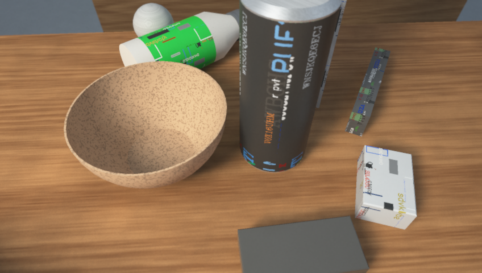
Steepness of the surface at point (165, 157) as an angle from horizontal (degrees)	0 degrees
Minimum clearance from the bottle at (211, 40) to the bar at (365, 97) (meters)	0.124m
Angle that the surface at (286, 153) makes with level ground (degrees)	90 degrees
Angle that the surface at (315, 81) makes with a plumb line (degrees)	0 degrees
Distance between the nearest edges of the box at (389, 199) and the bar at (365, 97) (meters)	0.028m
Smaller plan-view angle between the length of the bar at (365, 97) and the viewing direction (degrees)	26 degrees
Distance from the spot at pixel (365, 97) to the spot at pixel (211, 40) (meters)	0.148m
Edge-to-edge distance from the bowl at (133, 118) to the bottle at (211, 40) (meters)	0.012m
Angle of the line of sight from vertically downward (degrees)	40 degrees
